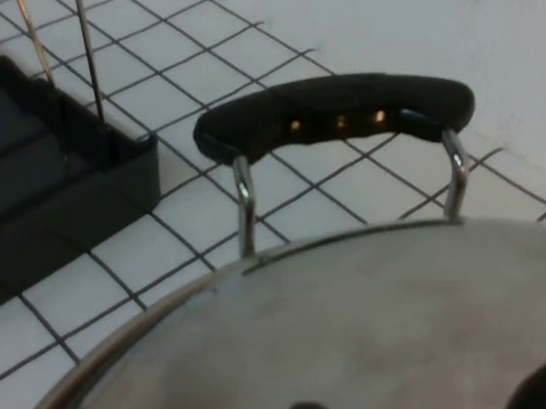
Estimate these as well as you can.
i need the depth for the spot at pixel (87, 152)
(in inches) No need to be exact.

The spot at pixel (87, 152) sits about 18 inches away.

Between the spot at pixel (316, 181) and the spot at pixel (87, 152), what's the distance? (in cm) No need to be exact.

It comes to 13 centimeters.

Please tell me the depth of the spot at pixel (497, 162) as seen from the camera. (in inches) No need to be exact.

Roughly 19 inches.

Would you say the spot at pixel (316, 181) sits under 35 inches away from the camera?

yes

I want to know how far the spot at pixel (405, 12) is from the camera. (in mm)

The camera is 485 millimeters from the spot at pixel (405, 12).

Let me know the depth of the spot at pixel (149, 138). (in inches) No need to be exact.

Somewhere near 17 inches.

